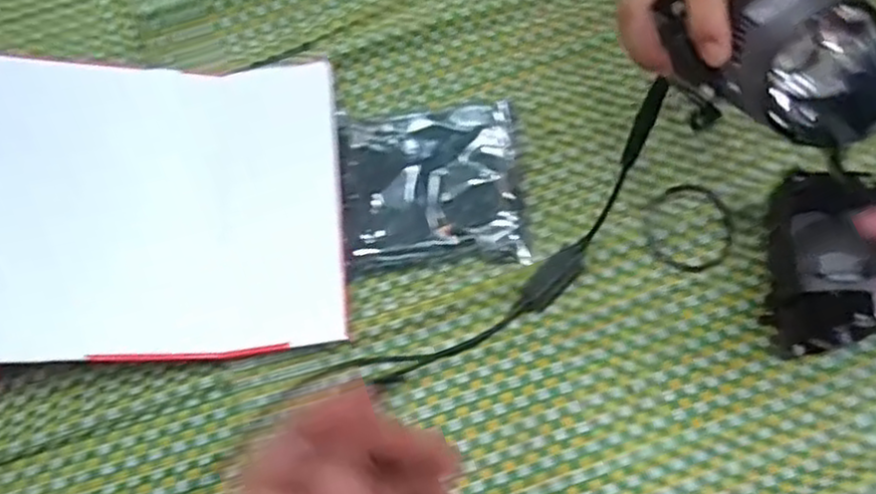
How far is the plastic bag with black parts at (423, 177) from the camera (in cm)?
67.0
